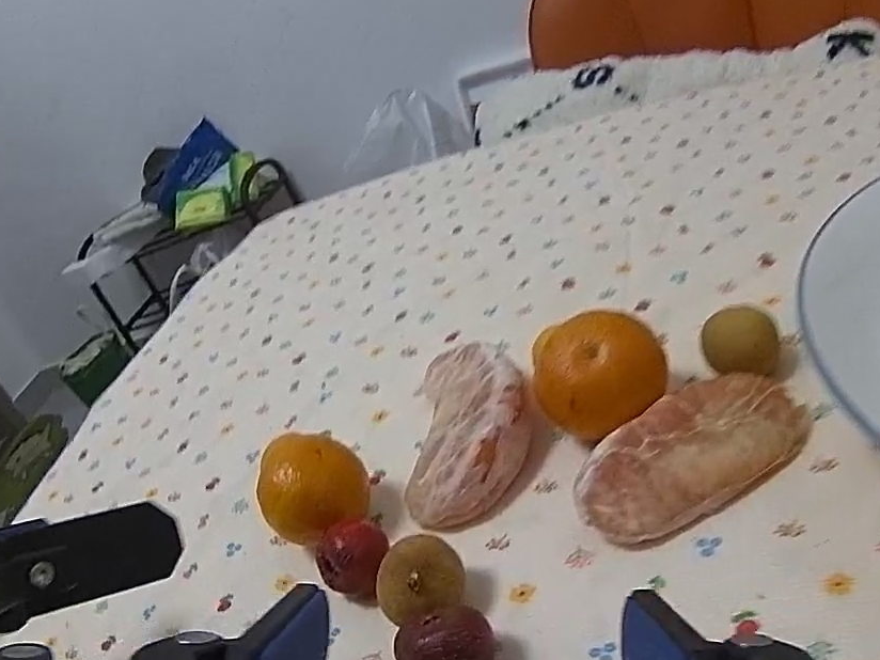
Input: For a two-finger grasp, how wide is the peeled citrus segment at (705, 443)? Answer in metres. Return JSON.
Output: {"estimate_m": 0.036}
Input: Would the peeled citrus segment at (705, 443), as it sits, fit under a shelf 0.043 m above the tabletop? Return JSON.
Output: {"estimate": true}
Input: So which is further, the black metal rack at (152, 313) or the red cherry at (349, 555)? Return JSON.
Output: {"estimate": "black metal rack"}
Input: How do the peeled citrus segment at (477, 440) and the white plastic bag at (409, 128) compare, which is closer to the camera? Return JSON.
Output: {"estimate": "peeled citrus segment"}
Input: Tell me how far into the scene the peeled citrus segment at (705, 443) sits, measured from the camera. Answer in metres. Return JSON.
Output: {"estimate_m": 0.224}
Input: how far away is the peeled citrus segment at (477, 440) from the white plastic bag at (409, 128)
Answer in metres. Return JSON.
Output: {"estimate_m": 1.456}
